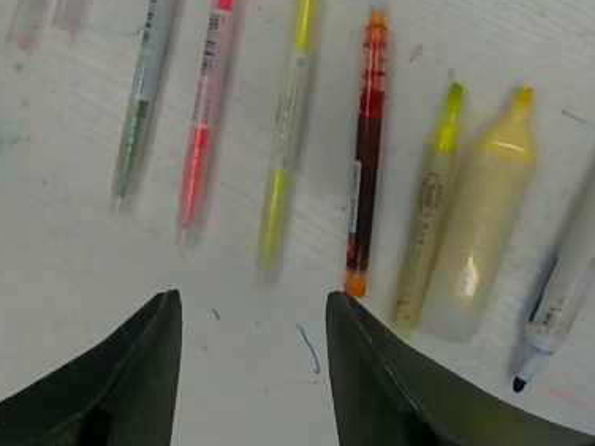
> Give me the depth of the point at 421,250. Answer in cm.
25.0
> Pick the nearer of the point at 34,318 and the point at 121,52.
point at 121,52
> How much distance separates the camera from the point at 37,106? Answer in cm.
26.6
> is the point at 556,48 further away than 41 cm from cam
no
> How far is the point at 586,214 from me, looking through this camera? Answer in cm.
24.4
